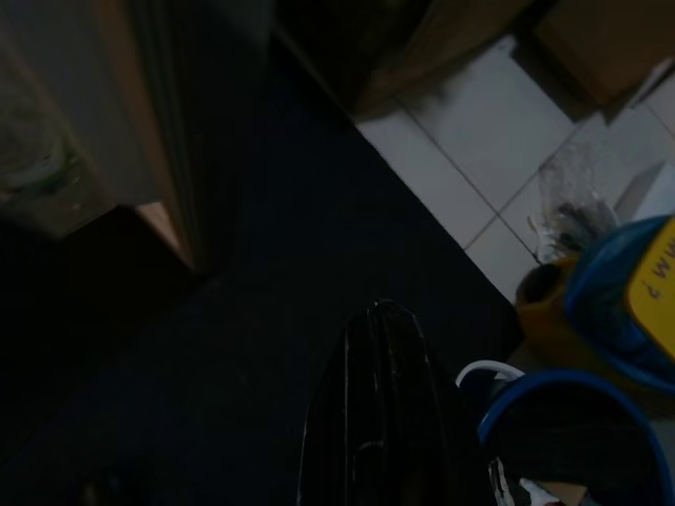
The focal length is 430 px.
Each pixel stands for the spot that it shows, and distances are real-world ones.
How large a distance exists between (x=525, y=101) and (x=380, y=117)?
0.344m

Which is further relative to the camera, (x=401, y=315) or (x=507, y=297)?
(x=507, y=297)

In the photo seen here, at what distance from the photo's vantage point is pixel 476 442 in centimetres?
7.1

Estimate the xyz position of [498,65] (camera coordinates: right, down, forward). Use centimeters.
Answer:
(36.0, -40.7, 95.4)

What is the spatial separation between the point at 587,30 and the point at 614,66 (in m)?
0.096

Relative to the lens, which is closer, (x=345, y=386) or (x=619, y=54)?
(x=345, y=386)

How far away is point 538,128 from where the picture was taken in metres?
0.947

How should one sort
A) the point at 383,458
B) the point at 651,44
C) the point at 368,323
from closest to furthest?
the point at 383,458, the point at 368,323, the point at 651,44

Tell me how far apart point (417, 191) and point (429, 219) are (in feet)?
0.220

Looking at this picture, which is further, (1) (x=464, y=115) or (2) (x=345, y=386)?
(1) (x=464, y=115)

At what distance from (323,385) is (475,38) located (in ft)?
3.124

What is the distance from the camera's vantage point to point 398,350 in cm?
8.2

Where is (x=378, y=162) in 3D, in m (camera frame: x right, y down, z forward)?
(0.081, -0.170, 0.860)

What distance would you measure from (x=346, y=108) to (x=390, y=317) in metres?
0.829

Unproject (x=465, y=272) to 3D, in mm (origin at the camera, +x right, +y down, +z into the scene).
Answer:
(253, 49, 845)

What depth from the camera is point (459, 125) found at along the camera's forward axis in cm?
91.4

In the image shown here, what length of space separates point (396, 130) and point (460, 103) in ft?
0.530

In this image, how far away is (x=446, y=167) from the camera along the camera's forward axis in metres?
0.894

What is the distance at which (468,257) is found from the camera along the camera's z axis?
0.853 meters

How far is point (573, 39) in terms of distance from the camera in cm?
90.7

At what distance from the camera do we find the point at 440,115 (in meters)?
0.911

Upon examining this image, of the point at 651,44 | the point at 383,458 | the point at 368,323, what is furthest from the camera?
the point at 651,44

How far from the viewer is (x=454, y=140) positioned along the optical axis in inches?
35.69
